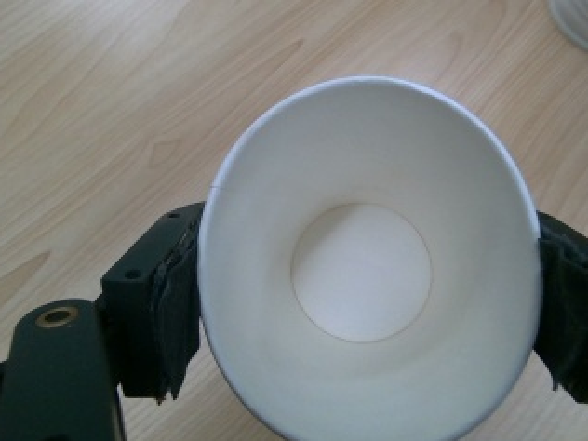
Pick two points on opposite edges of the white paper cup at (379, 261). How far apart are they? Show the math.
Physical size: about 7.1 cm
Endpoints: (200, 261), (538, 261)
Size in the image = 538 - 200 = 338 px
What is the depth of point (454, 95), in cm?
23.1
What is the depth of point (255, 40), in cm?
23.5
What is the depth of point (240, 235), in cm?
9.6
